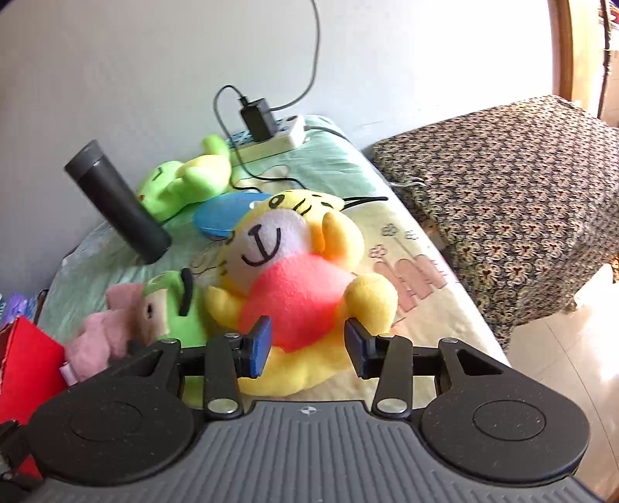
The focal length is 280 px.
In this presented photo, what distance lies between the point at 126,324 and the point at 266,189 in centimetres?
27.2

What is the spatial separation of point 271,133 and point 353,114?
0.252 m

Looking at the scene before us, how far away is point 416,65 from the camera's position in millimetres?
556

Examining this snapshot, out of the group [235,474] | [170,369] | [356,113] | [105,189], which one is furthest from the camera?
[356,113]

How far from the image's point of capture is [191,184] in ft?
1.335

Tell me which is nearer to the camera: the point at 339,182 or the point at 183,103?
the point at 339,182

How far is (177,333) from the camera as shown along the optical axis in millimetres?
213

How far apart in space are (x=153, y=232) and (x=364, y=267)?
320mm

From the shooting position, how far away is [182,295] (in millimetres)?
232

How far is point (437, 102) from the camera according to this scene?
629mm

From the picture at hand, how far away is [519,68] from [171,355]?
103.9cm

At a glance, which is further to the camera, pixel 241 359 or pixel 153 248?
pixel 153 248

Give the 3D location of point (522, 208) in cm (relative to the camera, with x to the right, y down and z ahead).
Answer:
(37.1, -7.5, 40.3)

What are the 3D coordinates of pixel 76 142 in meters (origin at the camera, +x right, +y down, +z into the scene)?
(-0.540, -0.253, 0.469)

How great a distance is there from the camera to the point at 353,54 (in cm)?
51.9

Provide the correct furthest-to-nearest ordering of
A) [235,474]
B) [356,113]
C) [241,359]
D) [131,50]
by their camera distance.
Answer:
[356,113]
[131,50]
[241,359]
[235,474]

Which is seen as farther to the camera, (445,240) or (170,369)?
(445,240)

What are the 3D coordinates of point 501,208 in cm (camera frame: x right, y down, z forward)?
(33.3, -7.5, 42.1)

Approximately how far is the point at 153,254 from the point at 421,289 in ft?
1.259

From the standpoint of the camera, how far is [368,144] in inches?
26.57

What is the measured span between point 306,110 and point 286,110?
0.046 m

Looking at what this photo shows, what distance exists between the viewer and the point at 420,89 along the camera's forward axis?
60.0 cm

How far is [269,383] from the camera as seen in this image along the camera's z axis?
16.1cm
